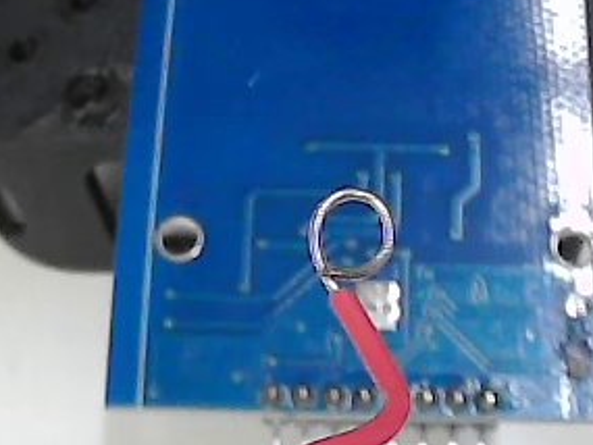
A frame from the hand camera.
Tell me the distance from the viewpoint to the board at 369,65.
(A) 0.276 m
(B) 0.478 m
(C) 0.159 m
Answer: A
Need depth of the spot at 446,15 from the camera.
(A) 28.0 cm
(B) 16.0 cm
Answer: A
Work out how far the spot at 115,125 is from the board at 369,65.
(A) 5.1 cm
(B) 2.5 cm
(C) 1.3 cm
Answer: A
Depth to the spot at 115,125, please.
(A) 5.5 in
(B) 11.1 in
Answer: B
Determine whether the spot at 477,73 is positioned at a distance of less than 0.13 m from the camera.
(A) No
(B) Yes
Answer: A
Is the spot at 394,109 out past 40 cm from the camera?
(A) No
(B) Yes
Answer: A
